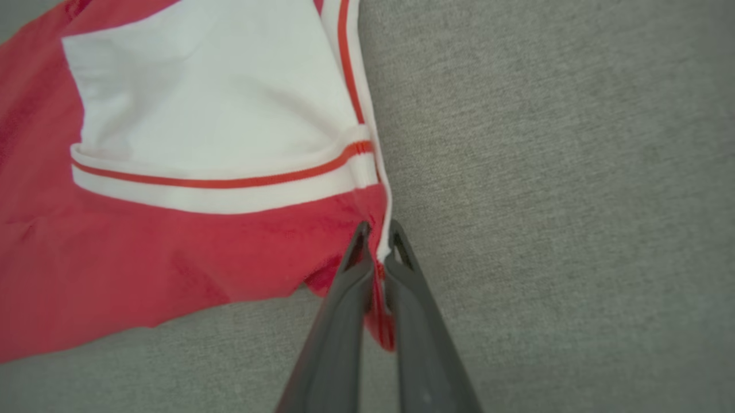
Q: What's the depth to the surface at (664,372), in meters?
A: Approximately 0.094m
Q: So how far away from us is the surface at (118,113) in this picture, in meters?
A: Approximately 0.138m
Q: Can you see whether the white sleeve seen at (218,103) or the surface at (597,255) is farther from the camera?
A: The white sleeve seen at (218,103)
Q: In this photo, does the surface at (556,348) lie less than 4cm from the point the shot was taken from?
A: No
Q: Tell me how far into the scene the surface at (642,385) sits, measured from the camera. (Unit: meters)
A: Approximately 0.095m
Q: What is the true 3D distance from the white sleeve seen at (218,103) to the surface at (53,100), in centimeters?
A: Approximately 11.6cm
